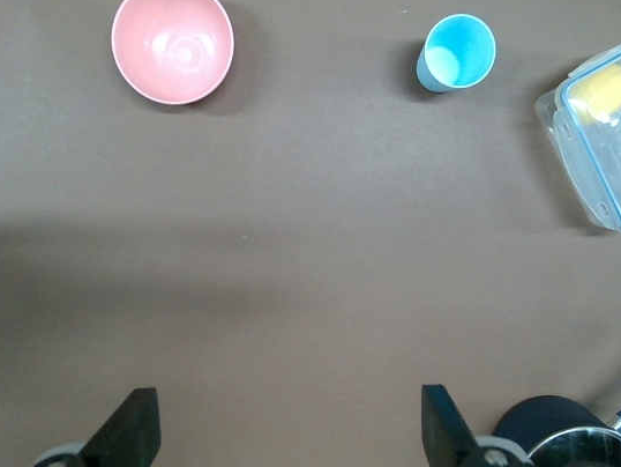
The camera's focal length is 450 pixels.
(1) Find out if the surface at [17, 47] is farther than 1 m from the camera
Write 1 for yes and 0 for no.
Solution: 0
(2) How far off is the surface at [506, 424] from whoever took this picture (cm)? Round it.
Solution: 60 cm
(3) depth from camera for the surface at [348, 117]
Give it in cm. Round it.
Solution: 56 cm
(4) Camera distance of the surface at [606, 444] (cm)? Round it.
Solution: 53 cm
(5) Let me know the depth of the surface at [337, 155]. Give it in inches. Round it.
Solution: 22 in
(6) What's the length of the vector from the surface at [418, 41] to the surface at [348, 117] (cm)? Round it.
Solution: 13 cm
